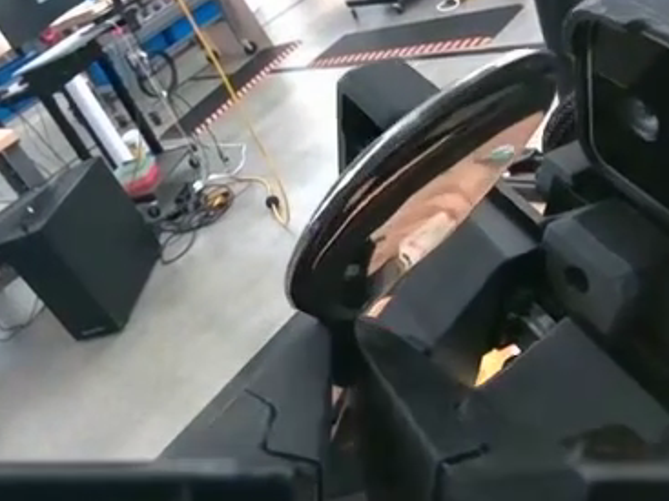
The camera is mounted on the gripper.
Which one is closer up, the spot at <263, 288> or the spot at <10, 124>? The spot at <263, 288>
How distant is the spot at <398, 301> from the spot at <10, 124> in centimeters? Around 318cm
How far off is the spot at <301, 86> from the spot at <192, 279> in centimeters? Around 189cm
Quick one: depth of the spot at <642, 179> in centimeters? Around 13cm
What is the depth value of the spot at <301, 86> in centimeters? Around 397cm
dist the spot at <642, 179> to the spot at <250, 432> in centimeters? Around 10cm
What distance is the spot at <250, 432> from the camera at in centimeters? Around 6cm
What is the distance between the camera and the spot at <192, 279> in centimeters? Around 259cm
